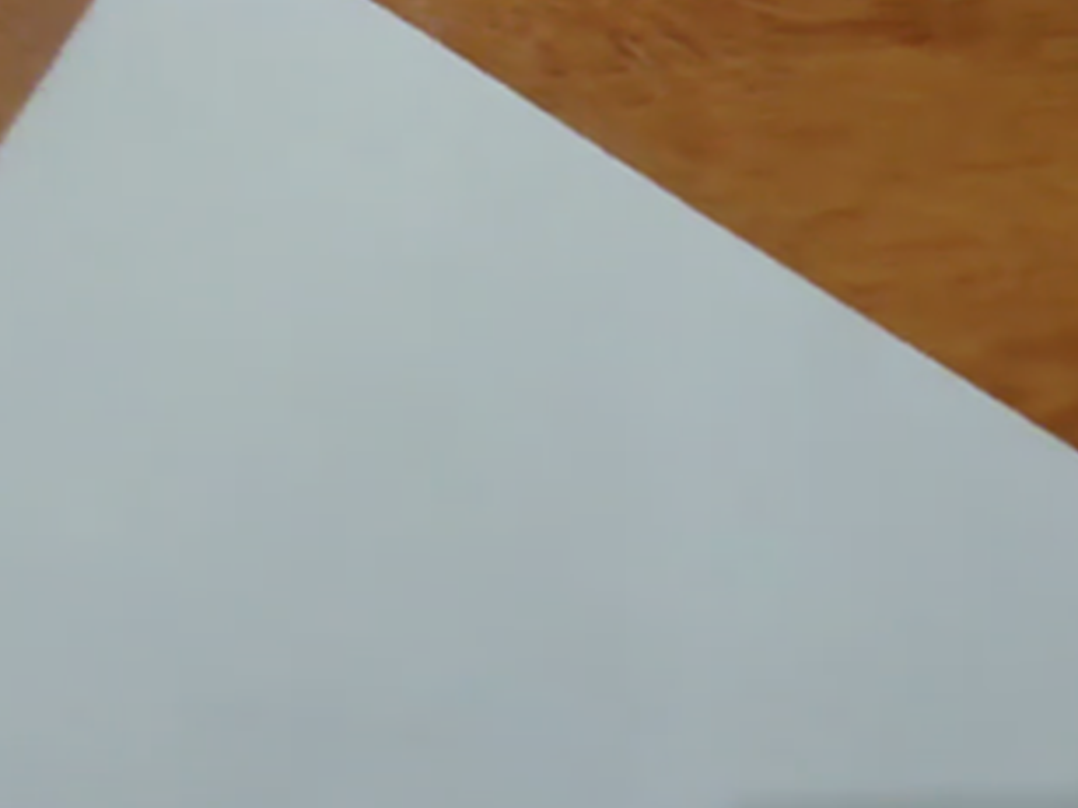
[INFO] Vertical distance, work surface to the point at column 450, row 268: 0.0 cm
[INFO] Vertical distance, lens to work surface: 32.7 cm
